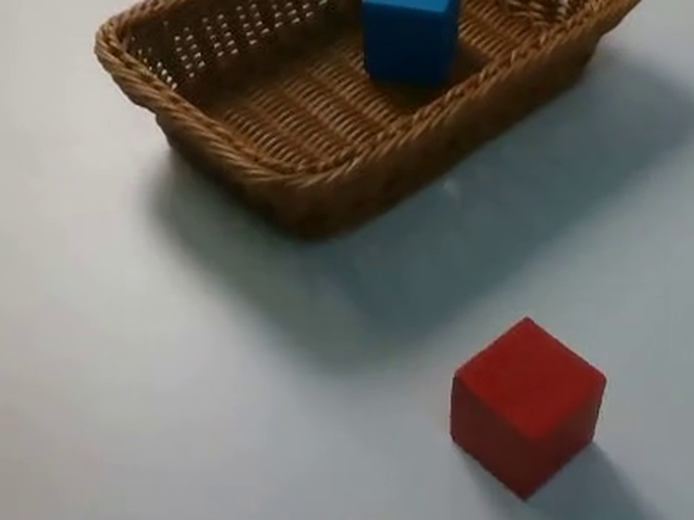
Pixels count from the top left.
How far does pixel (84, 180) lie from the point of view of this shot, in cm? Depth: 62.3 cm.
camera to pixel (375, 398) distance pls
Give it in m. 0.503 m or so.
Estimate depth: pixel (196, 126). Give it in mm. Maybe 543 mm.
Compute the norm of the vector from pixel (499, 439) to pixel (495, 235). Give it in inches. ~6.4 in
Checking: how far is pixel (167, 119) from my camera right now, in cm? Estimated at 56.0 cm.
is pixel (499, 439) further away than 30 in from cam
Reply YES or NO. NO
